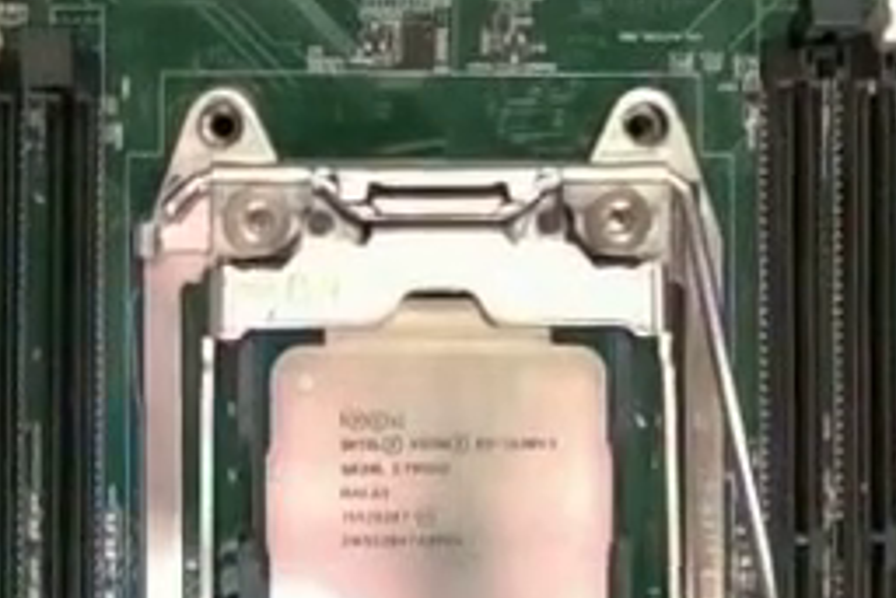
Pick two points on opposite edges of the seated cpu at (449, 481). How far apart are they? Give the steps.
Real size ≈ 4.3 cm
Endpoints: (263, 485), (609, 479)
Size in pixels = √((609 − 263)² + (485 − 479)²) = 346 px
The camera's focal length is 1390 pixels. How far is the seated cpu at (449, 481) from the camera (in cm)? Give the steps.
Distance = focal length × real size ÷ size in pixels = 1390 × 4.3 ÷ 346 = 17.3 cm
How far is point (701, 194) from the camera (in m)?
0.182
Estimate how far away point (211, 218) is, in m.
0.177
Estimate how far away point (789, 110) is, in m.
0.179
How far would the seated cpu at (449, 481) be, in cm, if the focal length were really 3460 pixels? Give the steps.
Distance = focal length × real size ÷ size in pixels = 3460 × 4.3 ÷ 346 = 43.0 cm
